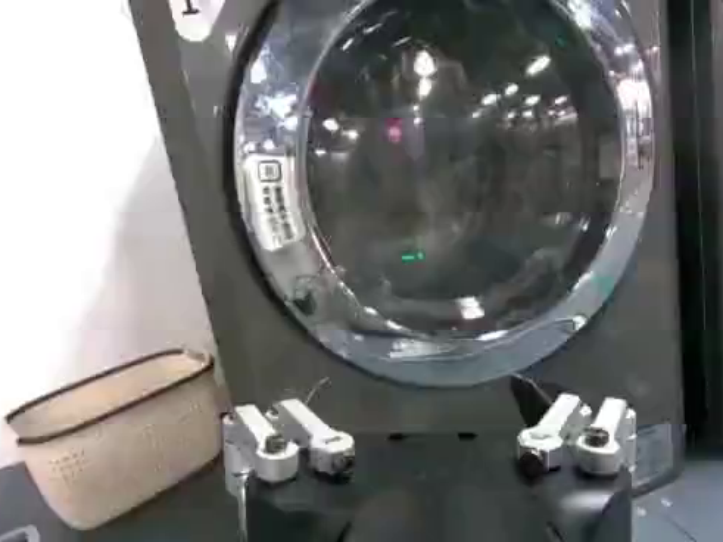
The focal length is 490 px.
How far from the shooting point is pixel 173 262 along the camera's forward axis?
4.613ft

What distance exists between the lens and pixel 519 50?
0.630m

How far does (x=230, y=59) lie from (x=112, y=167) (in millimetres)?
949

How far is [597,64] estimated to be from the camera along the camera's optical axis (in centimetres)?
61.7

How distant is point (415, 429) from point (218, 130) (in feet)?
1.440

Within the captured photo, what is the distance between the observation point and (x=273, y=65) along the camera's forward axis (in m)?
0.549

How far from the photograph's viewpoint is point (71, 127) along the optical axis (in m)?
1.305

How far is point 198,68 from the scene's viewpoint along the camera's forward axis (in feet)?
1.784

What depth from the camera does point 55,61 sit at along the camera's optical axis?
1280mm

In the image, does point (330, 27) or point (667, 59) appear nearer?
point (330, 27)

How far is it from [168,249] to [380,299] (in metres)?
0.945

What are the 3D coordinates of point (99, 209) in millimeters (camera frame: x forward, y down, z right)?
(1340, -160, -686)

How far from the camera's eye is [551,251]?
2.153 feet

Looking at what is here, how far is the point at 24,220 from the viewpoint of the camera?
4.234 ft

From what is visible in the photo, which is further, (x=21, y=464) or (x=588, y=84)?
(x=21, y=464)

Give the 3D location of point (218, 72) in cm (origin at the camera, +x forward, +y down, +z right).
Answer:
(54.6, -21.6, -15.4)

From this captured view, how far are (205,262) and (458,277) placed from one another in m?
0.328

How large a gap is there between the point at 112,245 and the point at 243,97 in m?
0.976

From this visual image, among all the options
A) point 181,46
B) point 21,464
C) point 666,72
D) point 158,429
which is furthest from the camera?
point 21,464

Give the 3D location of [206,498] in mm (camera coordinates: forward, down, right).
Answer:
(1003, 461, -310)

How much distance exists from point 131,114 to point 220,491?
98.0cm

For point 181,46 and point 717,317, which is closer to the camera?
point 181,46

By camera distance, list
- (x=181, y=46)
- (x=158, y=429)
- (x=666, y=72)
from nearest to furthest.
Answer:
(x=181, y=46) < (x=666, y=72) < (x=158, y=429)
